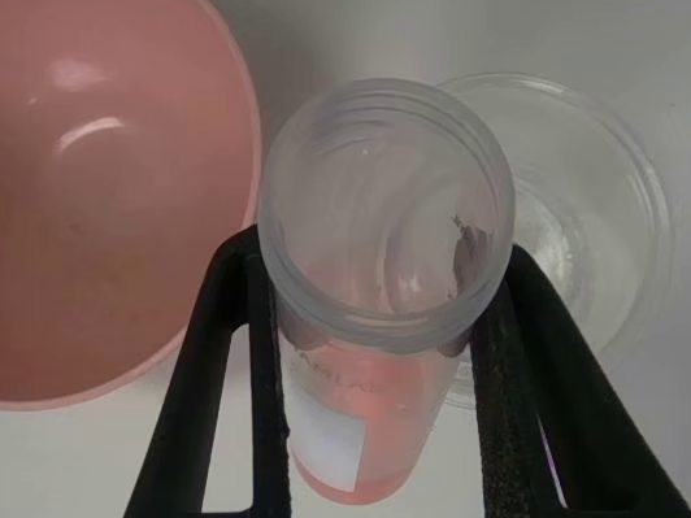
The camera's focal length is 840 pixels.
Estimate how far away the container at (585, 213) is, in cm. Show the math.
Real size ~ 10.1 cm
Edge pixels: (522, 74), (643, 325)
Apparent size = sqrt((643 - 522)**2 + (325 - 74)**2) = 279 px
Depth = focal length * real size / apparent size = 840 * 10.1 / 279 = 30.4 cm
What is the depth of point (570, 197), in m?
0.303
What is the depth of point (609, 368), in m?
0.296
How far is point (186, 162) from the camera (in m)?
0.314
